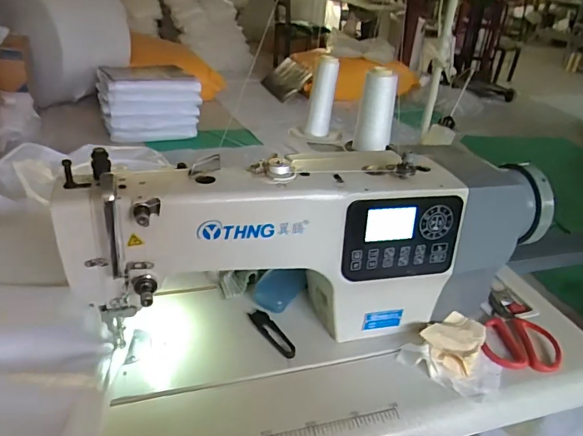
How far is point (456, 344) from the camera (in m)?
0.62
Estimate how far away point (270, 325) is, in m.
0.62
